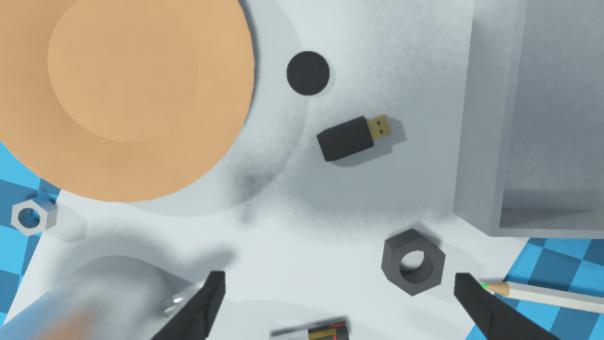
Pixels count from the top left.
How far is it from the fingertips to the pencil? 5.9 in
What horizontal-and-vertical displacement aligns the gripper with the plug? 0.4 in to the right, then 2.4 in up
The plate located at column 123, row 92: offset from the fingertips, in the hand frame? 4.6 in to the left, then 3.4 in up, then 2.2 in forward
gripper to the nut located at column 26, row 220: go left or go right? Left
